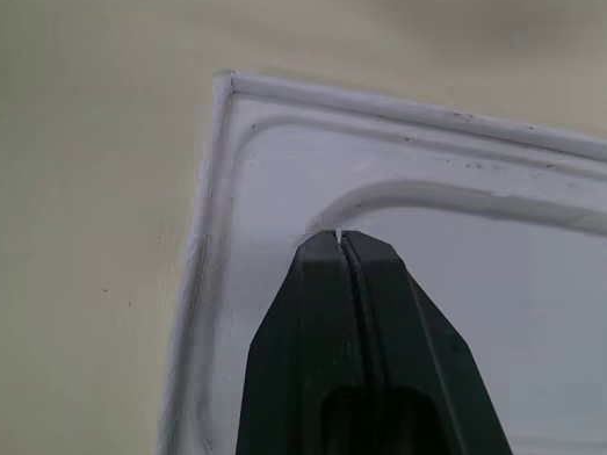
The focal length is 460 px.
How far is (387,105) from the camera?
116mm

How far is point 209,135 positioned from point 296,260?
0.051m

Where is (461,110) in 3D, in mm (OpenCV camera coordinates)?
(44, -33, 127)

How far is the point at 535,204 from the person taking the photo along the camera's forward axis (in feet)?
0.378

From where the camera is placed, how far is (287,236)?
0.104 meters

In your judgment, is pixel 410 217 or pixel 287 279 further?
pixel 410 217

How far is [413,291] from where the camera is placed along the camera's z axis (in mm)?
71

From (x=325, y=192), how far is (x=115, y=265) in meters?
0.051

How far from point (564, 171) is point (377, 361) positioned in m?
0.090

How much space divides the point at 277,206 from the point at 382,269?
3.8 cm

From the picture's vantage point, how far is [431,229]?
11.1 cm

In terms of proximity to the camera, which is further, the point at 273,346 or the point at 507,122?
the point at 507,122

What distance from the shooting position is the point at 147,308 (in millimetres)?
100

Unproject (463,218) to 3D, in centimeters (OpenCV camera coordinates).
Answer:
(3.9, -0.2, 11.3)

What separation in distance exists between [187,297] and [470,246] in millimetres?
68

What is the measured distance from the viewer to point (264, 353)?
64 mm

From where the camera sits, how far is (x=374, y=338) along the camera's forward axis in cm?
6.3

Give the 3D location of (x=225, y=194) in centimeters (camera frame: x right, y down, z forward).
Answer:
(-1.8, -0.8, 10.5)

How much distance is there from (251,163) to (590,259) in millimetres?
88

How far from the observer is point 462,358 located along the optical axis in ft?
0.209

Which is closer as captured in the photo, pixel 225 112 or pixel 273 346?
pixel 273 346
